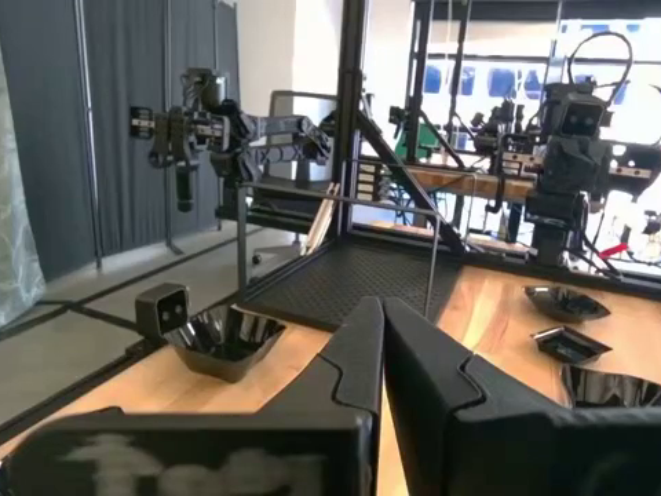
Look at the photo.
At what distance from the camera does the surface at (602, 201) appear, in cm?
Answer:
It's 57.2 cm away.
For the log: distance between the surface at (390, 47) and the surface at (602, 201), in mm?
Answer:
approx 2971 mm
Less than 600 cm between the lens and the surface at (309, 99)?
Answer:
yes
